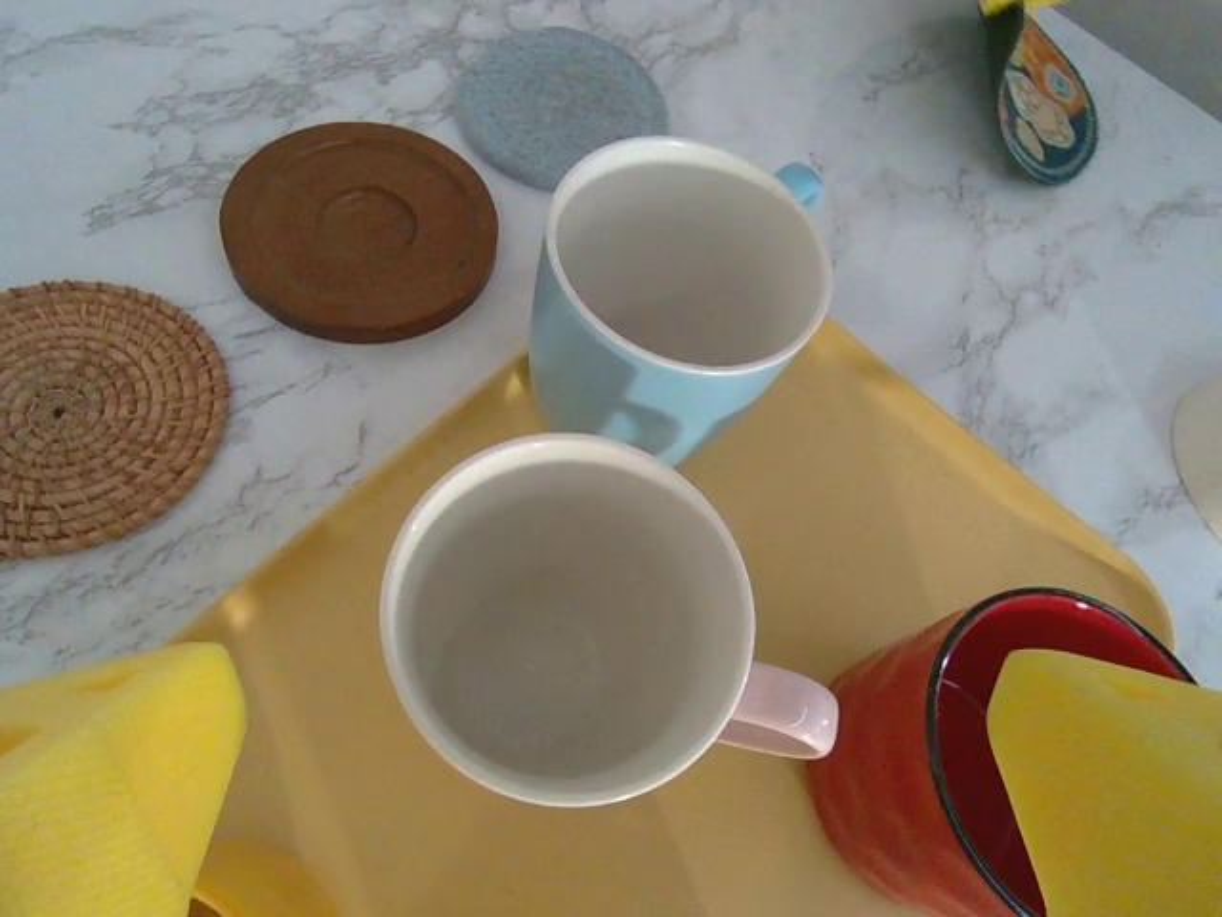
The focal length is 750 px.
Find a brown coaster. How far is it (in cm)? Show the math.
Pixel: (359, 230)
Opposite edges: (220, 233), (497, 233)
Apparent size = 497 - 220 = 277 px
True size ≈ 10.8 cm
Distance = focal length · true size / apparent size = 750 · 10.8 / 277 = 29.2 cm
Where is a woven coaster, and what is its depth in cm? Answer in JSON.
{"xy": [86, 409], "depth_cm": 25.7}
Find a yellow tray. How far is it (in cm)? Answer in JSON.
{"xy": [898, 518], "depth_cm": 30.6}
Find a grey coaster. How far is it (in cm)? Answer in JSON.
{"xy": [558, 106], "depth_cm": 36.5}
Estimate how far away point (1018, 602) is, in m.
0.206
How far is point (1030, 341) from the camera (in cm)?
36.8
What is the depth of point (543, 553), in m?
0.231
